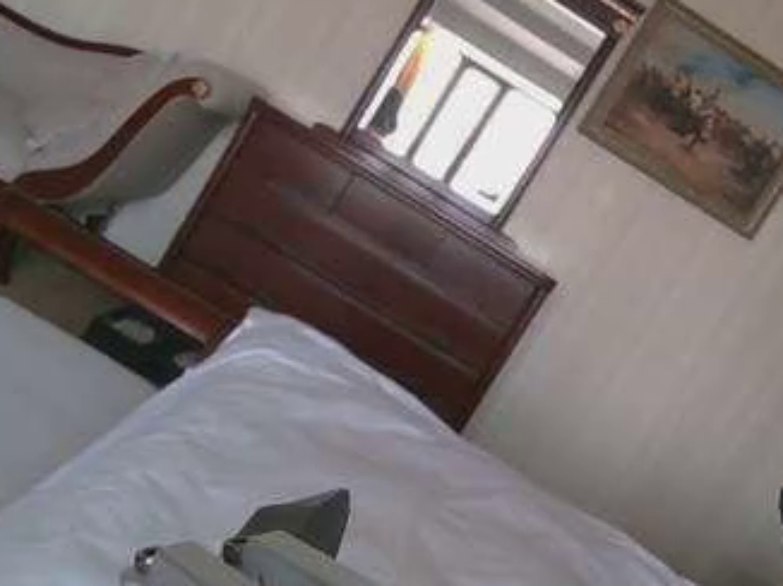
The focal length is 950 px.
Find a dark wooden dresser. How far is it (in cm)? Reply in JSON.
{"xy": [306, 229], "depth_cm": 308.1}
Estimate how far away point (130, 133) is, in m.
2.751
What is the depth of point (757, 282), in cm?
363.8
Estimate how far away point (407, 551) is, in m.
1.079
